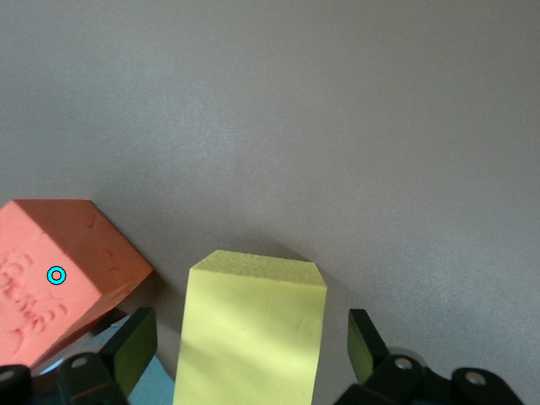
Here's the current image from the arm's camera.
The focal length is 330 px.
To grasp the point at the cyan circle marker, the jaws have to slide left.
